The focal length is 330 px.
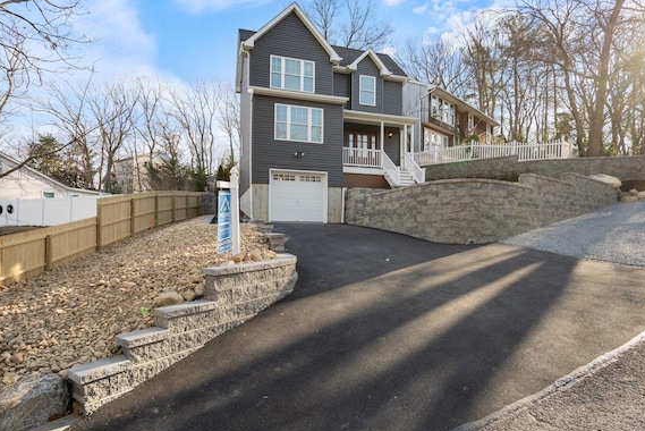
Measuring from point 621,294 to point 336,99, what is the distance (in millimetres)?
12496

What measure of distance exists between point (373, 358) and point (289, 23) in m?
15.5

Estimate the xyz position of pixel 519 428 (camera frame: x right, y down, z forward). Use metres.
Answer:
(1.49, 1.61, 2.44)

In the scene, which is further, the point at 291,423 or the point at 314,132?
the point at 314,132

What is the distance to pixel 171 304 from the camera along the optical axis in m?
3.85

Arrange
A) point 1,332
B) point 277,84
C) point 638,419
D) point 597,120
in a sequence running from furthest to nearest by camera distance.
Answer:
point 597,120 > point 277,84 > point 1,332 > point 638,419

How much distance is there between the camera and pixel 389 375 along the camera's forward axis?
3125 mm

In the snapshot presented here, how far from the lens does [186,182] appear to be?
2158cm

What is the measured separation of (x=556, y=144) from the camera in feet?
49.6

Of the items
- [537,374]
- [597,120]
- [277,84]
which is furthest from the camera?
[597,120]

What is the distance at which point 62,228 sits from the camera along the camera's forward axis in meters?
7.48

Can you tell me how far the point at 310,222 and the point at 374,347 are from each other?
9.99 meters

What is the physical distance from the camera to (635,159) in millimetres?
14012

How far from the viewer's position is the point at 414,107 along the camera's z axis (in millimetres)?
23014

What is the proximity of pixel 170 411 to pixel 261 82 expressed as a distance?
13701 millimetres

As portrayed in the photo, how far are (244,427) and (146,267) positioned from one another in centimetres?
394

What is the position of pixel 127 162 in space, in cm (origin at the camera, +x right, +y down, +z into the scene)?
(-2180, -587, 3685)

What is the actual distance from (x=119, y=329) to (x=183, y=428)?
1676mm

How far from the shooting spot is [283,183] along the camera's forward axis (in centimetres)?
1425

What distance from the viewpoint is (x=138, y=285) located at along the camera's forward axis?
4818 millimetres

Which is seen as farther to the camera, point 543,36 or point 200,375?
point 543,36

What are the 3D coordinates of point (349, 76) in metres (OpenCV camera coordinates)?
(1.52, -7.72, 18.49)

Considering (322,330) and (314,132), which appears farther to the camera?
(314,132)
